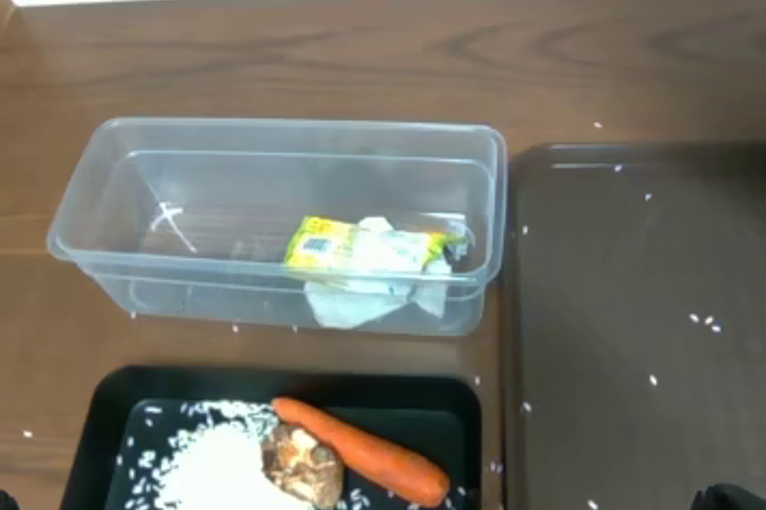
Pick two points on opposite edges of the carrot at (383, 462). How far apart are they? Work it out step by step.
Real size ~ 13.4 cm
Edges: (273, 407), (446, 494)
Size in pixels = sqrt((446 - 273)**2 + (494 - 407)**2) = 194 px
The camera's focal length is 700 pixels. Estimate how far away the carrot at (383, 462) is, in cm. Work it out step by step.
Distance from the camera = focal length * real size / size in pixels = 700 * 13.4 / 194 = 48.4 cm
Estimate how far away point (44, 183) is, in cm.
66.3
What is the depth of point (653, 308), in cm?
51.3
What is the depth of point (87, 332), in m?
0.568
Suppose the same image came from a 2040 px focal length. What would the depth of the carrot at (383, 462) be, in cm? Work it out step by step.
Distance from the camera = focal length * real size / size in pixels = 2040 * 13.4 / 194 = 140.9 cm
